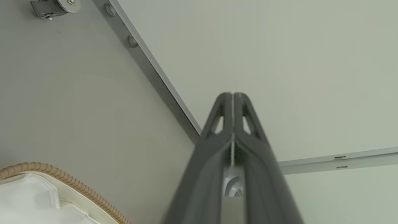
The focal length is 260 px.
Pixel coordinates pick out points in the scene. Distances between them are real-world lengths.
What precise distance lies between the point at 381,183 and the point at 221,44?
746 mm

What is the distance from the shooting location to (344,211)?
1014mm

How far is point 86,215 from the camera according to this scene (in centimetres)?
44.4

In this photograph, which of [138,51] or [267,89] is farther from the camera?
[138,51]

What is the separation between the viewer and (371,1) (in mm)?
469

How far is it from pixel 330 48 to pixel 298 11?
0.12 m

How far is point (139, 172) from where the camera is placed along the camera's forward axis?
2.357ft

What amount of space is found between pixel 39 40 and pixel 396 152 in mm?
995

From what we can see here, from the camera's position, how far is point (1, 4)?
0.48m

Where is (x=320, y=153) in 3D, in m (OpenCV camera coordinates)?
(0.400, 0.136, 0.824)

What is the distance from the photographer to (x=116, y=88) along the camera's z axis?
69.8 centimetres

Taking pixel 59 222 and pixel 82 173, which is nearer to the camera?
pixel 59 222

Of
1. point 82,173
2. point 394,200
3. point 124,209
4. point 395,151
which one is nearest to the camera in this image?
point 82,173

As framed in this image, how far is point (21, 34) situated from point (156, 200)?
51.6 cm

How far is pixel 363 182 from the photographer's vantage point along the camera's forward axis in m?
0.87

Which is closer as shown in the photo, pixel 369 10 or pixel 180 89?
pixel 369 10

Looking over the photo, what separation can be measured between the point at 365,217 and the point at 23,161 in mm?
1160

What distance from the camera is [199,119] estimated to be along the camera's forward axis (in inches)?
33.20

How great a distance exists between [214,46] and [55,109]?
1.235 feet

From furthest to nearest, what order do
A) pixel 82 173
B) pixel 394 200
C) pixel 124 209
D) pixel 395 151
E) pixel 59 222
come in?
pixel 394 200 > pixel 395 151 > pixel 124 209 > pixel 82 173 > pixel 59 222

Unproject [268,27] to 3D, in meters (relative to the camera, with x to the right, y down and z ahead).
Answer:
(0.163, -0.199, 0.572)

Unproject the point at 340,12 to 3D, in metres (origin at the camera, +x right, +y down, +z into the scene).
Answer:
(0.303, -0.213, 0.505)

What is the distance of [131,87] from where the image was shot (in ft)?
2.44
